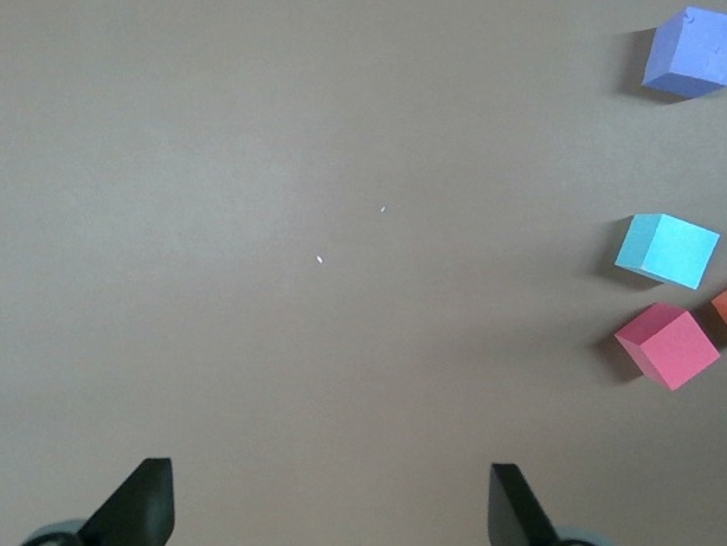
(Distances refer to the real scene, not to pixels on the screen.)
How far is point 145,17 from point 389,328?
43.4cm

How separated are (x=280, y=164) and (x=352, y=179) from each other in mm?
82

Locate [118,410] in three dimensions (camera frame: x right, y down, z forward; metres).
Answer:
(-0.288, 0.162, 0.628)

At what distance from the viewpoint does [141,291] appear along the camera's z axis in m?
0.615

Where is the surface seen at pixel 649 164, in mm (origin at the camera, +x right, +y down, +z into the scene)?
(313, -118, 586)

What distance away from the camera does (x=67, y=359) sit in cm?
62.5

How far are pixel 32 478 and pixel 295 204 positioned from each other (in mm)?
459

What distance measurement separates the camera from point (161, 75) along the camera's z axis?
0.595m

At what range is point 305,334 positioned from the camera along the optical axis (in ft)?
2.012

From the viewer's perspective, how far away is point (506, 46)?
1.903ft

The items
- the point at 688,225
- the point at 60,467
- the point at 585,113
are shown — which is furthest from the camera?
the point at 60,467

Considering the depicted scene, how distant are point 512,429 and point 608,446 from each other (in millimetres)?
113

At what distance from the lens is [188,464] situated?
631mm

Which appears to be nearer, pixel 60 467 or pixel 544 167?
pixel 544 167

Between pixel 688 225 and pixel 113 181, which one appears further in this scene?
pixel 113 181

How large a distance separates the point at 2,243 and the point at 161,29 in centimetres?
30.4

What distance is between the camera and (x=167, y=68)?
0.594 metres

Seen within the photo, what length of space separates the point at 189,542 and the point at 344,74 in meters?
0.575

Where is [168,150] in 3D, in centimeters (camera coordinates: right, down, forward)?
(-21.6, -13.6, 60.1)

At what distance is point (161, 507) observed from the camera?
0.143 meters

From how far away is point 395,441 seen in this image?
62.0 cm

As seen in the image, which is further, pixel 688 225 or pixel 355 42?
pixel 355 42

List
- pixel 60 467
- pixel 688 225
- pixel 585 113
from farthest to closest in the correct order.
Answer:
pixel 60 467 → pixel 585 113 → pixel 688 225
